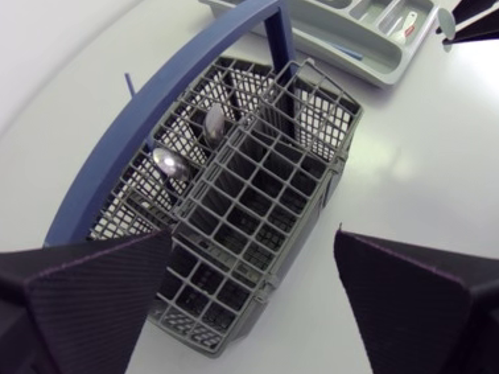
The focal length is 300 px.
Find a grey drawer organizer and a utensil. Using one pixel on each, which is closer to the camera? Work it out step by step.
Grey drawer organizer: at (355, 9), depth ≈ 42.1 cm
Utensil: at (170, 163), depth ≈ 20.1 cm
Depths: 20.1 < 42.1
Closer: utensil
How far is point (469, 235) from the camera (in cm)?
27.3
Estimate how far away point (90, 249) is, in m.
0.06
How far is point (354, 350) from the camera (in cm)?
23.9
